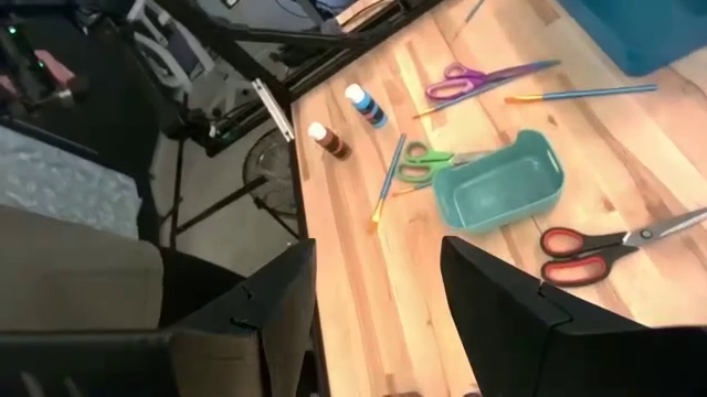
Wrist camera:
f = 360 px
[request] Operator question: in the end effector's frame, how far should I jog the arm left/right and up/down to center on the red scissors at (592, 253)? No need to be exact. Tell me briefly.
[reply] It's 274 mm right and 156 mm down.
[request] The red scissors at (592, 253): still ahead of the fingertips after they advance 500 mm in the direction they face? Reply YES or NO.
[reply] NO
